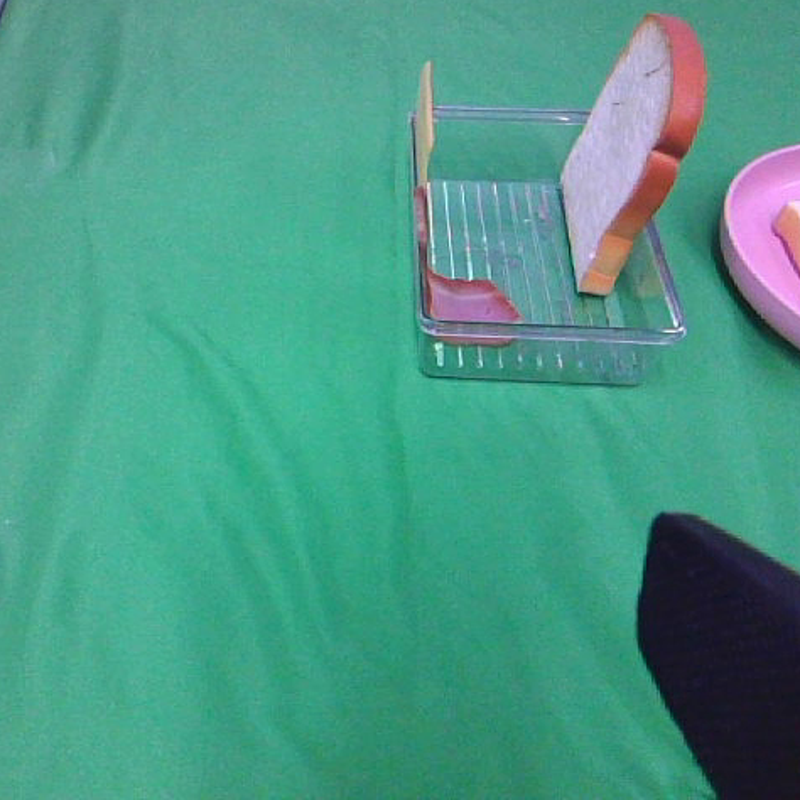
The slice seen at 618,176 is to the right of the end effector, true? Yes
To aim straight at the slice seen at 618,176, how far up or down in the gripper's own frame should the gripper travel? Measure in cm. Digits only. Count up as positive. +0.2
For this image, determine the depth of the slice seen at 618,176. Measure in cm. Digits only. 46.0
